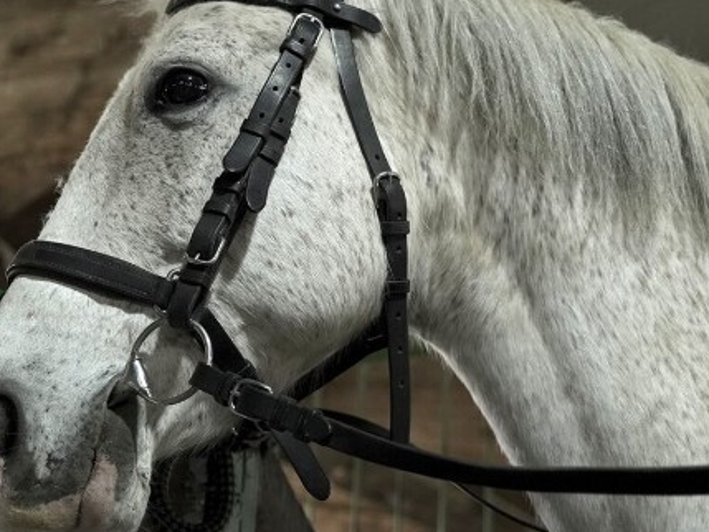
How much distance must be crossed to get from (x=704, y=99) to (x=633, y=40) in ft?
0.49

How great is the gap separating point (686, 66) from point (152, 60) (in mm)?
764

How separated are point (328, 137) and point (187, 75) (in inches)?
8.4

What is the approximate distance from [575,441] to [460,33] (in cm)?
60

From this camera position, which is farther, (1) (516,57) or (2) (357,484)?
(2) (357,484)

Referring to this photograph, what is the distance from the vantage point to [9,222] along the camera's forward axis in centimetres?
470

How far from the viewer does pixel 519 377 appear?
1.67m

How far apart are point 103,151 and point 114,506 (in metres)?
0.49

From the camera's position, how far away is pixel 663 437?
1.55m

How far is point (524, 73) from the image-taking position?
175cm

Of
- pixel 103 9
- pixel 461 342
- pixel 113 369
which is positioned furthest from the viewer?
pixel 103 9

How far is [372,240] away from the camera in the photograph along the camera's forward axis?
165 cm

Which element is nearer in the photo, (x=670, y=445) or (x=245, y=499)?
(x=670, y=445)

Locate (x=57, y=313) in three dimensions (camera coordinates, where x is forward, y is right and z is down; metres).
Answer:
(1.50, -0.36, 0.06)

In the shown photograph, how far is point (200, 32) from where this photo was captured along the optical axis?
173cm

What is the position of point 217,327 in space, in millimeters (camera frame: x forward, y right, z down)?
(1560, -173, 78)

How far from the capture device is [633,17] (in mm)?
5567

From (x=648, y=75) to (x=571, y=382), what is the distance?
463mm

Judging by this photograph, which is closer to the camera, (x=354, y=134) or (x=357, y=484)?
(x=354, y=134)

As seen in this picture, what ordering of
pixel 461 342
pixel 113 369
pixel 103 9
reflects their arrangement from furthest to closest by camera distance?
pixel 103 9, pixel 461 342, pixel 113 369

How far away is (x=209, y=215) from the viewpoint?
5.11 ft

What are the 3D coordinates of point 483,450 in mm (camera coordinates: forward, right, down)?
(5299, 542, 777)

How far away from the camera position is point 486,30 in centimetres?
178
